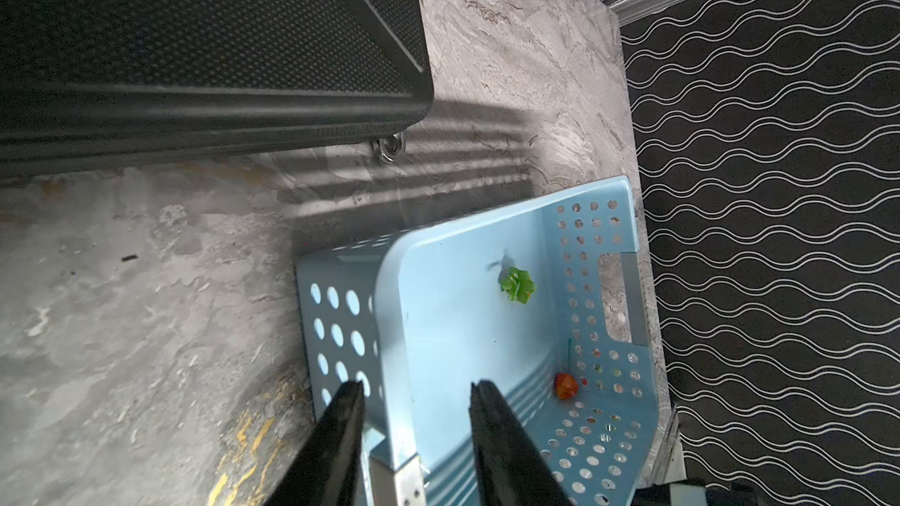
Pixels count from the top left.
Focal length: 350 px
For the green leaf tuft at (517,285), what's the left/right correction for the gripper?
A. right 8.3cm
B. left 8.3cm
A
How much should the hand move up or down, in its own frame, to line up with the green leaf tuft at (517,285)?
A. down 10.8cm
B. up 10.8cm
A
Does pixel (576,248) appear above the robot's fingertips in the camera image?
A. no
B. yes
B
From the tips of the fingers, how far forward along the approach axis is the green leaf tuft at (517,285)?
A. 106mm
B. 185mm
B
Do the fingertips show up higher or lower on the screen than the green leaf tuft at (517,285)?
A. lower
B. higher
A
